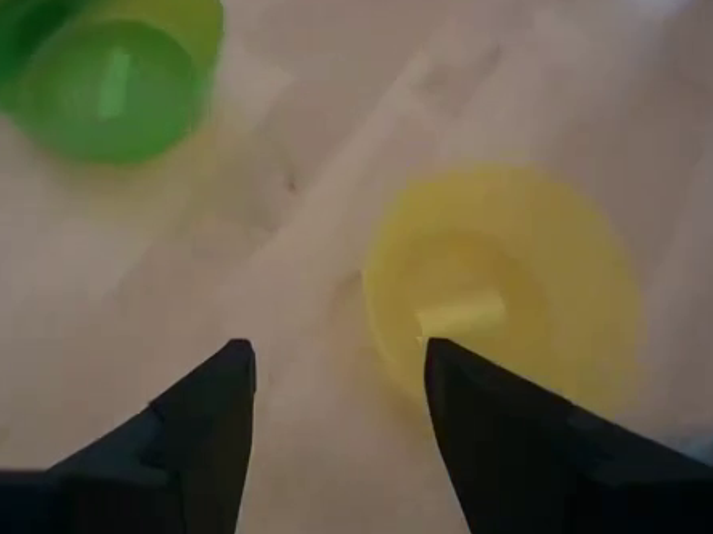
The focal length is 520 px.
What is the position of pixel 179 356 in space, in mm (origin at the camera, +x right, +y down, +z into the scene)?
(-80, 41, 227)

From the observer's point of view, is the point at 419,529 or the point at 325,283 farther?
the point at 325,283

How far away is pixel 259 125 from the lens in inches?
10.85

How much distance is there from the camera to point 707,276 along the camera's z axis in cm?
29.8

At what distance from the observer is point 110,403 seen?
214 millimetres

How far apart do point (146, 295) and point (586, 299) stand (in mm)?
219

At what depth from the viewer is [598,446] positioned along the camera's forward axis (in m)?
0.066

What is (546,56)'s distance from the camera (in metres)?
0.332

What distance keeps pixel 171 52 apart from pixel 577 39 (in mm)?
249

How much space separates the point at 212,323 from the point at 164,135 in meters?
0.102

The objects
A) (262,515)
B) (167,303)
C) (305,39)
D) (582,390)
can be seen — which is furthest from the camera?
(305,39)

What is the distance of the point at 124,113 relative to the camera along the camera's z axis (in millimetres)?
260

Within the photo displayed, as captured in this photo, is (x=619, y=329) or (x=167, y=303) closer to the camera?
(x=167, y=303)

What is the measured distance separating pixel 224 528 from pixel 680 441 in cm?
25.6

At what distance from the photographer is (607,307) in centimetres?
27.9

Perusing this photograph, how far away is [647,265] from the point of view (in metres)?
0.293

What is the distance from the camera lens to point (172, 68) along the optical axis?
27.6cm

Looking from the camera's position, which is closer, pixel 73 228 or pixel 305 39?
pixel 73 228

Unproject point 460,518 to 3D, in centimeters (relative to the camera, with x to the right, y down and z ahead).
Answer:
(4.4, 10.9, 22.9)

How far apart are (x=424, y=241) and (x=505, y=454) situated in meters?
0.196

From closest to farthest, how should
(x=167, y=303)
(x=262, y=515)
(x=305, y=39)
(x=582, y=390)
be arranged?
(x=262, y=515), (x=167, y=303), (x=582, y=390), (x=305, y=39)

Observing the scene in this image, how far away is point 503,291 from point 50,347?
216 mm

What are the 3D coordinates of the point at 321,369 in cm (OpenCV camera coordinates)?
(-1.6, 4.7, 23.9)
